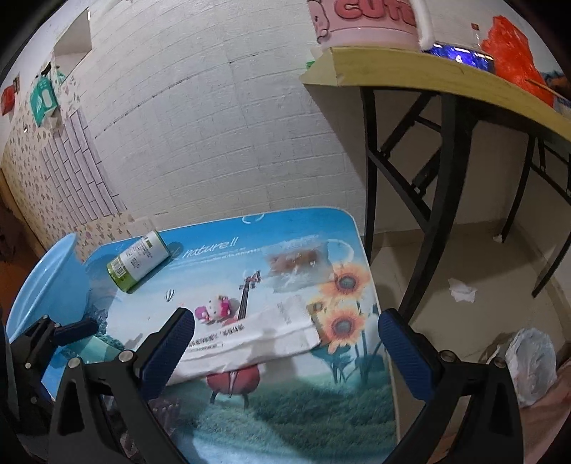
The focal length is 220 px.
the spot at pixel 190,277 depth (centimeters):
25.1
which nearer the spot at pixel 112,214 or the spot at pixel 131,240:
spot at pixel 131,240
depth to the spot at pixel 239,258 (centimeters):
26.1
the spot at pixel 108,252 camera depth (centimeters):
36.1
